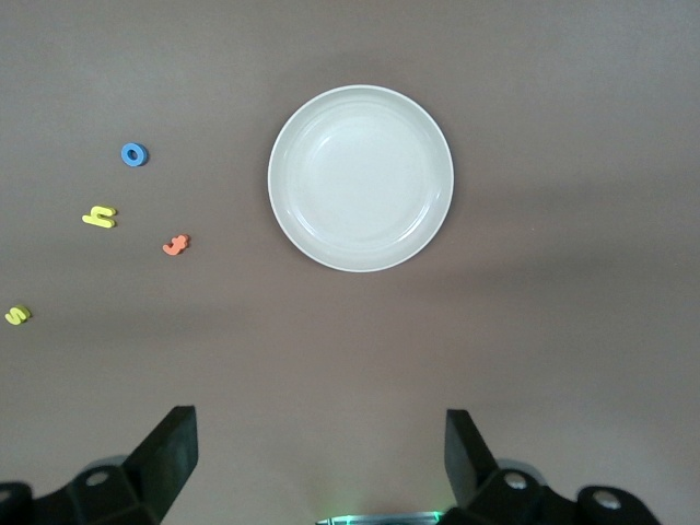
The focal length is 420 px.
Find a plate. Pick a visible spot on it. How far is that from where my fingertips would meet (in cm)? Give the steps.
Where the fingertips would meet: pixel (324, 418), depth: about 16.4 cm
Plate: pixel (361, 174), depth: about 46.8 cm
Ahead = object depth - fingertip depth = 46.8 - 16.4 = 30.4 cm
Right of the fingertips: about 2.0 cm
Down from the fingertips: about -15.9 cm
Straight-line distance = sqrt(ahead^2 + right^2 + down^2) = sqrt(30.4^2 + 2.0^2 + (-15.9)^2) = 34.4 cm
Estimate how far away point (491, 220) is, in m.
0.485
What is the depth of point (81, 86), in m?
0.447
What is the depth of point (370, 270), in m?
0.488
